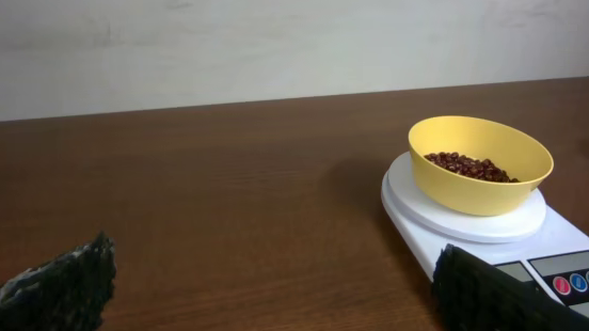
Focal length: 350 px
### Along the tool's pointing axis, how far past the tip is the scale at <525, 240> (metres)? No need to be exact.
0.16 metres

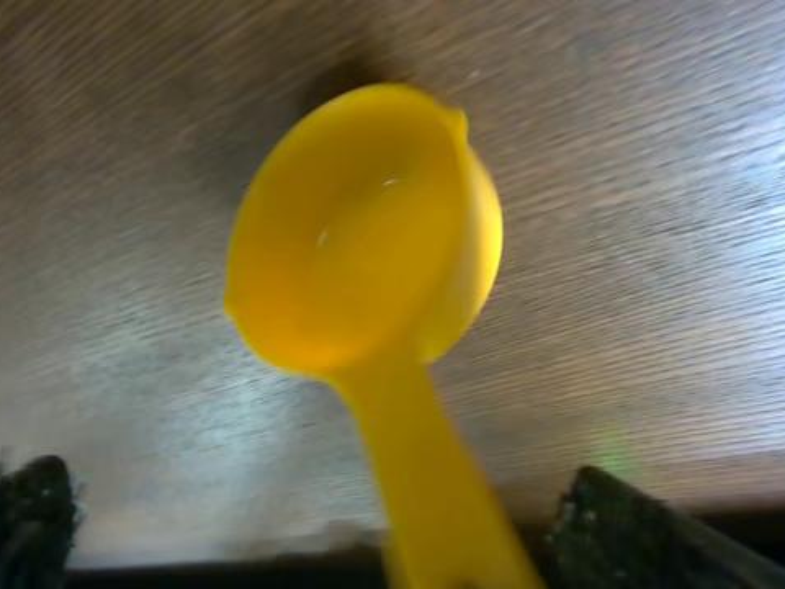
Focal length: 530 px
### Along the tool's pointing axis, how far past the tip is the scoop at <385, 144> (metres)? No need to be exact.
0.05 metres

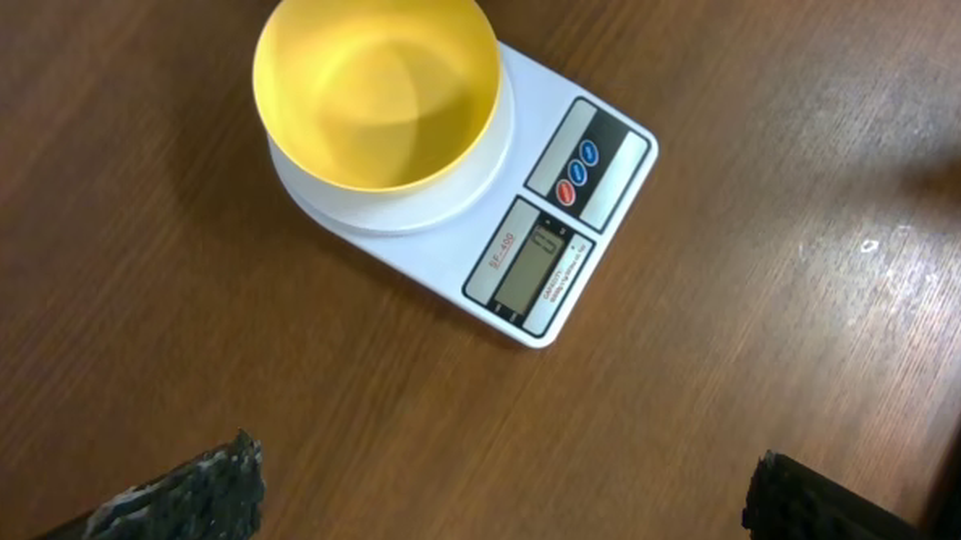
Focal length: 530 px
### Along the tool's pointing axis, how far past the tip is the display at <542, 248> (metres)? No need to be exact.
0.22 metres

